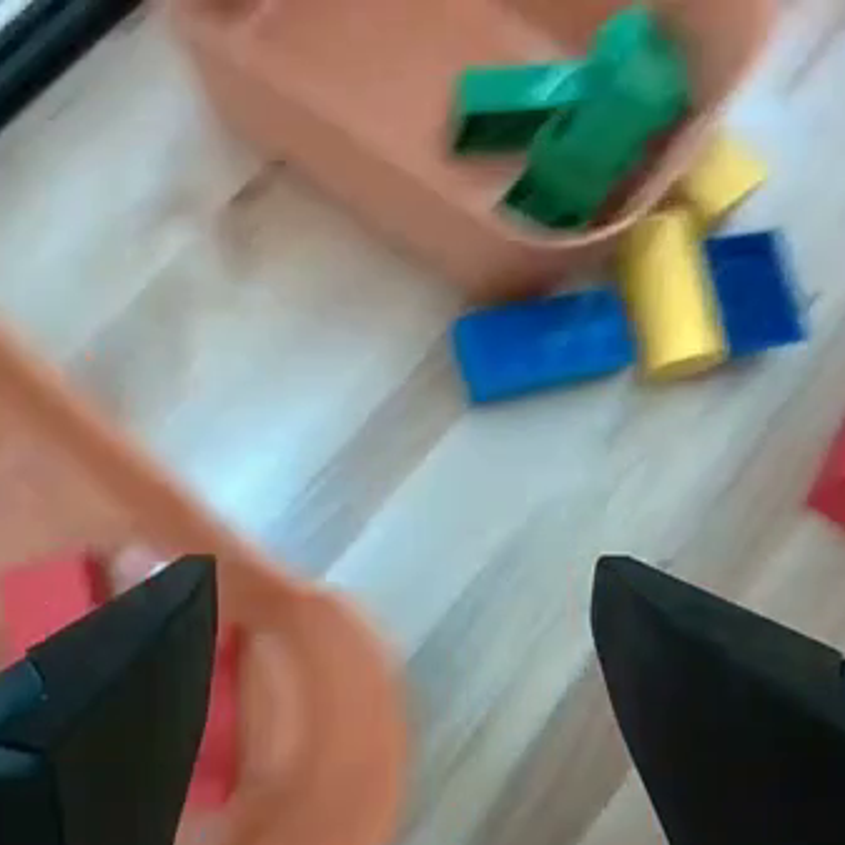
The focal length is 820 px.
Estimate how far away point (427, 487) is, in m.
0.316
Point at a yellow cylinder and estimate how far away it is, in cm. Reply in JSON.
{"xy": [668, 292], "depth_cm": 30.8}
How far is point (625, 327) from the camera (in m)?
0.311
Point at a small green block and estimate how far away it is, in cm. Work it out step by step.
Pixel: (507, 96)
Opposite edges: (517, 66), (517, 149)
Apparent span = 149 − 66 = 83 px
Real span ≈ 3.1 cm
Distance from the camera = focal length × real span ÷ apparent span = 820 × 3.1 ÷ 83 = 30.6 cm
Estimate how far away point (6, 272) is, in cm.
33.0
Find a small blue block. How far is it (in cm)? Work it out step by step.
Pixel: (545, 342)
Opposite edges: (457, 363), (628, 323)
Apparent span = √((628 − 457)² + (363 − 323)²) = 176 px
Real span ≈ 6.8 cm
Distance from the camera = focal length × real span ÷ apparent span = 820 × 6.8 ÷ 176 = 31.7 cm
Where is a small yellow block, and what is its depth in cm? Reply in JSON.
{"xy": [723, 176], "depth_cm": 31.6}
